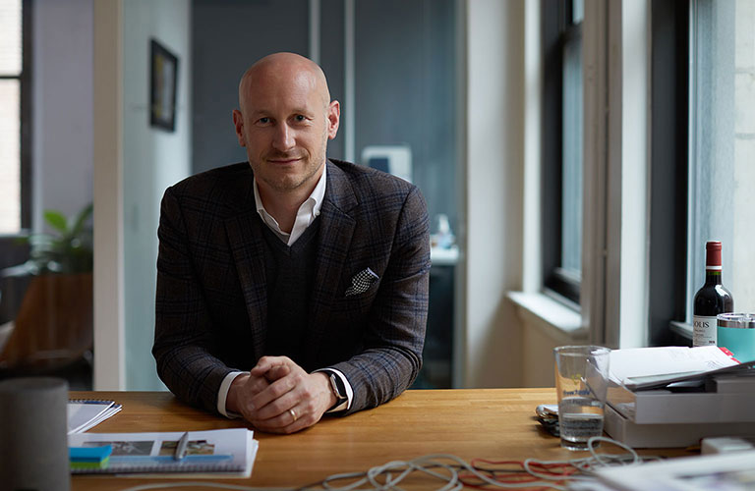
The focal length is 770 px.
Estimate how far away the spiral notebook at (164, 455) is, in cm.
114.8
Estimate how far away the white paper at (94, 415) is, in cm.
138.3
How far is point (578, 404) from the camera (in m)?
1.218
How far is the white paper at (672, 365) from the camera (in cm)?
132.7
